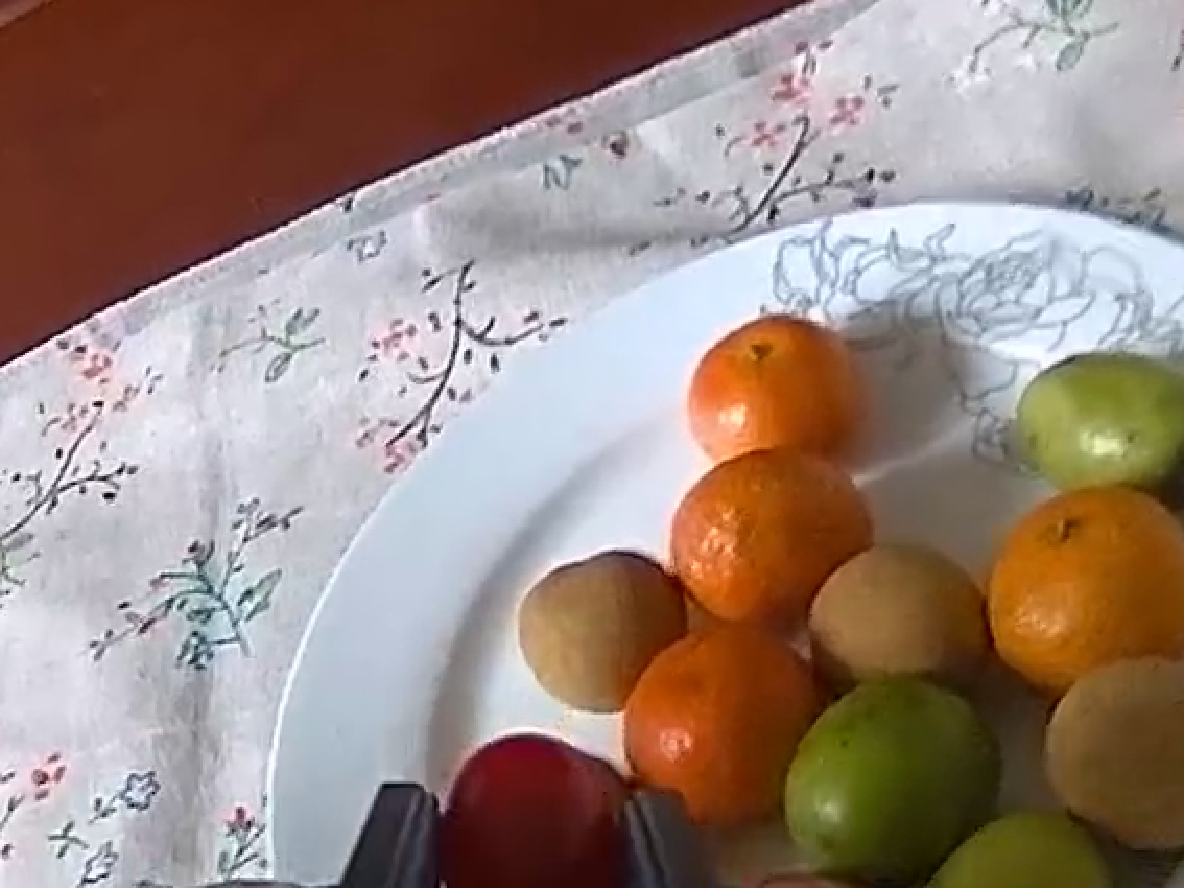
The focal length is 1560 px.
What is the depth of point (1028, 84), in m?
0.328
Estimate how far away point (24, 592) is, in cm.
37.7
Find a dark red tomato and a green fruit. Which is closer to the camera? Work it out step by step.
Dark red tomato: pixel (535, 811), depth ≈ 13.5 cm
Green fruit: pixel (894, 774), depth ≈ 21.0 cm
Compare the depths: 13.5 < 21.0
Closer to the camera: dark red tomato
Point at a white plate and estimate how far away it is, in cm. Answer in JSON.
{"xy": [953, 304], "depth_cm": 29.0}
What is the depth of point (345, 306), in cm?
37.4
